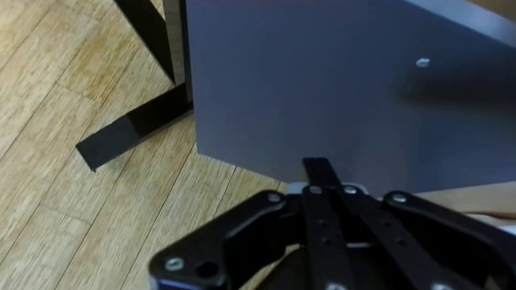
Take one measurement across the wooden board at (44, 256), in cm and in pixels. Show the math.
Physical span: about 13.2 cm
Opposite edges: (16, 241), (65, 268)
Span in pixels = sqrt((65 - 16)^2 + (268 - 241)^2) = 56 px
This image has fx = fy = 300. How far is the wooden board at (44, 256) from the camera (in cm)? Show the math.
Depth = focal length * physical span / span in pixels = 300 * 13.2 / 56 = 70.7 cm
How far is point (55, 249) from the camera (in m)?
0.719
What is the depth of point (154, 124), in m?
0.692
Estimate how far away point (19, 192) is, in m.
0.732
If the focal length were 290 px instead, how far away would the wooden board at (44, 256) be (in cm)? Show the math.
Depth = focal length * physical span / span in pixels = 290 * 13.2 / 56 = 68.4 cm
